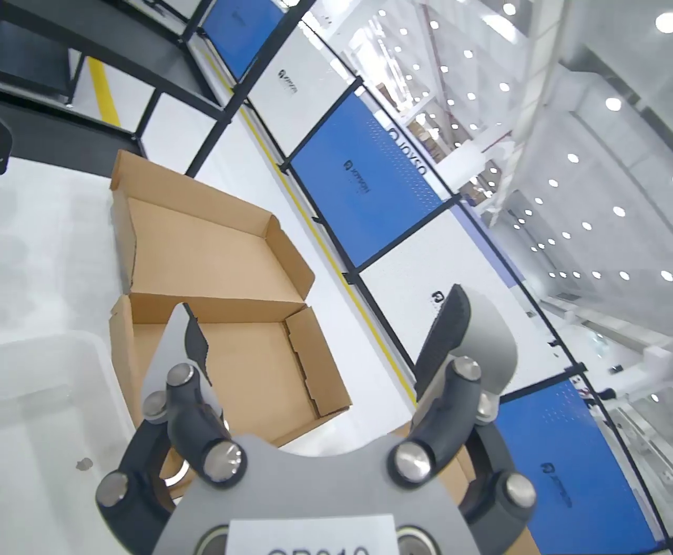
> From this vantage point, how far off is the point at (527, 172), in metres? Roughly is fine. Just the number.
4.26
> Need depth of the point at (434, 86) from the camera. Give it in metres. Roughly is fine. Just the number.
4.44
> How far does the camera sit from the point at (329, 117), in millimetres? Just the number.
1335
